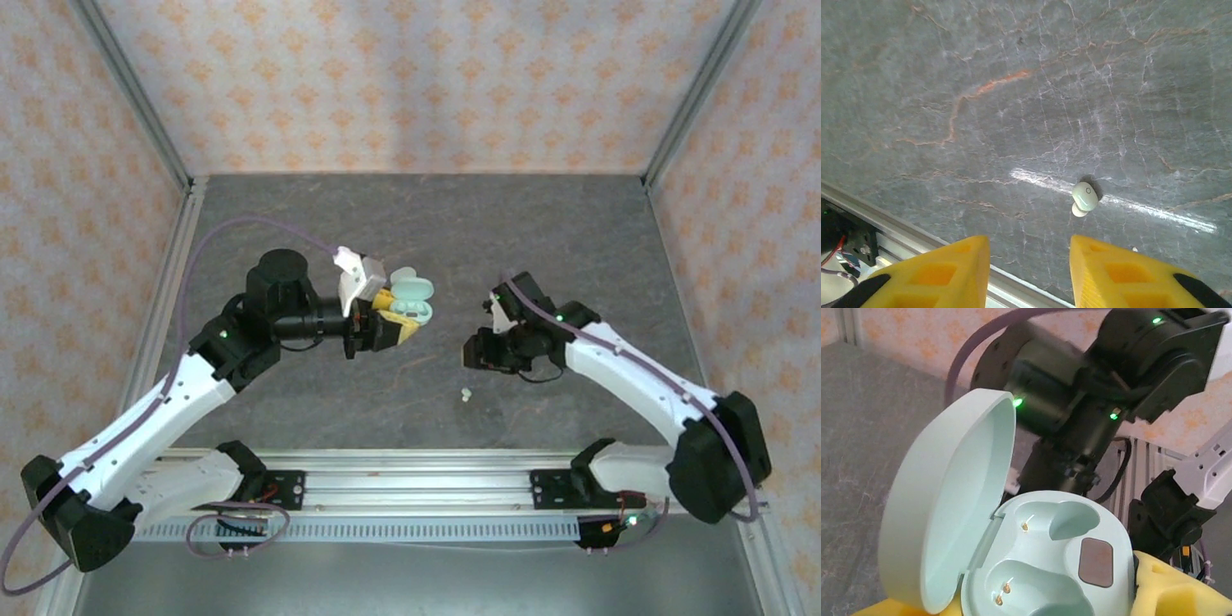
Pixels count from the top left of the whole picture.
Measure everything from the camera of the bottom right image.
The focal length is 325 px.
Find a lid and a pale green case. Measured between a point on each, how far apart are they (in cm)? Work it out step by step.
Lid: pixel (947, 507), depth ≈ 7.8 cm
Pale green case: pixel (1054, 589), depth ≈ 7.6 cm
Difference in the image plane ≈ 3.2 cm
Depth difference = 7.8 - 7.6 = 0.2 cm
Total distance = sqrt(difference in the image plane^2 + depth difference^2) = sqrt(3.2^2 + 0.2^2) = 3.2 cm
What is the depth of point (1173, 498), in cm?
42.7
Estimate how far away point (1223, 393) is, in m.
0.66
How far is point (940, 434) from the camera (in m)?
0.06
